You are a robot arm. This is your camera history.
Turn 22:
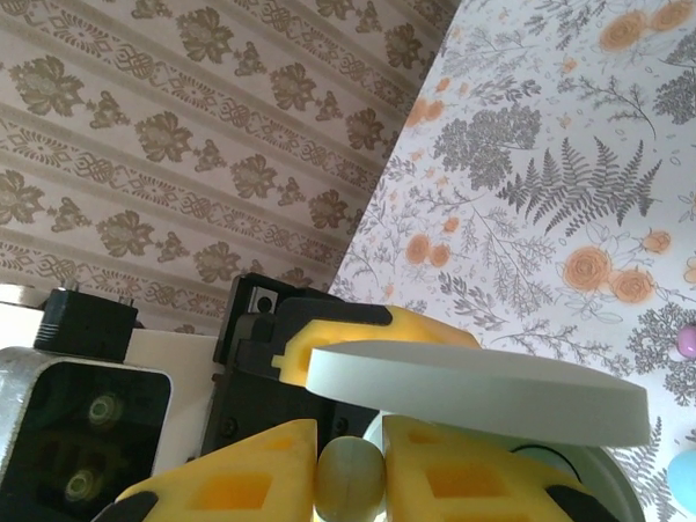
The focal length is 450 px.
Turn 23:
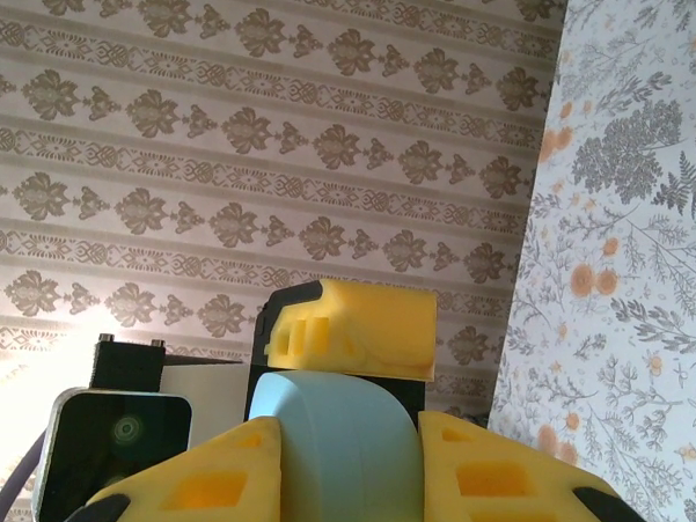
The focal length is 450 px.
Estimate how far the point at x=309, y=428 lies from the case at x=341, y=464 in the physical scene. 0.8 centimetres
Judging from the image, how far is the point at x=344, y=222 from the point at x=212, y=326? 26.1 centimetres
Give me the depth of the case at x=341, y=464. 7.5 centimetres
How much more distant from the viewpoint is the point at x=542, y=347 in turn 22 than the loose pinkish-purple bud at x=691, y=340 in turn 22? 9.6 centimetres
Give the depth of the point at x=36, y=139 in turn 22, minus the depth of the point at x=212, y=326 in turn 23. -16.5 centimetres
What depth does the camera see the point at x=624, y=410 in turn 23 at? 44.8 centimetres
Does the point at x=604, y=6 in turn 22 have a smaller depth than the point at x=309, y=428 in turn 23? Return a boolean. false
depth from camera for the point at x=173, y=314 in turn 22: 67.9 centimetres
